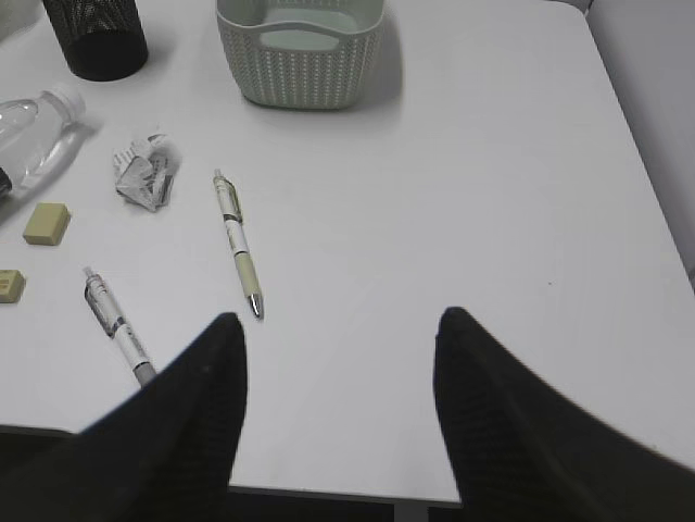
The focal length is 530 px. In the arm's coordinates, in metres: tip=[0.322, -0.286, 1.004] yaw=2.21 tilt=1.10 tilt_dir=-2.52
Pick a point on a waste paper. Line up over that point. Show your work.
Waste paper: pixel (144, 175)
Spot straight below the gripper: below the image
Error right in the image ≈ -0.151 m
Error up in the image ≈ 0.263 m
Image right, in the arm's axes = (cos(yaw), sin(yaw)) = (cos(2.21), sin(2.21)) = (-0.597, 0.803)
Image up, in the arm's axes = (-sin(yaw), cos(yaw)) = (-0.803, -0.597)
Move = error right · image right + error up · image up = -0.151 · (-0.597, 0.803) + 0.263 · (-0.803, -0.597) = (-0.121, -0.278) m
New position = tip + move = (0.322, -0.286) + (-0.121, -0.278) = (0.201, -0.564) m
Length of the move = √((-0.121)² + (-0.278)²) = 0.303 m
Lined up to begin with (within 0.02 m)? 0.303 ≥ 0.02, so no
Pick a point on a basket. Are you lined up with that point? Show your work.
Basket: pixel (299, 56)
Spot straight below the gripper: below the image
Error right in the image ≈ -0.026 m
Error up in the image ≈ 0.346 m
Image right, in the arm's axes = (cos(yaw), sin(yaw)) = (cos(2.21), sin(2.21)) = (-0.597, 0.803)
Image up, in the arm's axes = (-sin(yaw), cos(yaw)) = (-0.803, -0.597)
Move = error right · image right + error up · image up = -0.026 · (-0.597, 0.803) + 0.346 · (-0.803, -0.597) = (-0.262, -0.227) m
New position = tip + move = (0.322, -0.286) + (-0.262, -0.227) = (0.060, -0.513) m
Length of the move = √((-0.262)² + (-0.227)²) = 0.347 m
Lined up (within 0.02 m)? 0.347 ≥ 0.02, so no
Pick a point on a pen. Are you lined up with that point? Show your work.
Pen: pixel (237, 243)
Spot straight below the gripper: below the image
Error right in the image ≈ -0.069 m
Error up in the image ≈ 0.197 m
Image right, in the arm's axes = (cos(yaw), sin(yaw)) = (cos(2.21), sin(2.21)) = (-0.597, 0.803)
Image up, in the arm's axes = (-sin(yaw), cos(yaw)) = (-0.803, -0.597)
Move = error right · image right + error up · image up = -0.069 · (-0.597, 0.803) + 0.197 · (-0.803, -0.597) = (-0.117, -0.173) m
New position = tip + move = (0.322, -0.286) + (-0.117, -0.173) = (0.205, -0.459) m
Length of the move = √((-0.117)² + (-0.173)²) = 0.209 m
Lined up (within 0.02 m)? 0.209 ≥ 0.02, so no
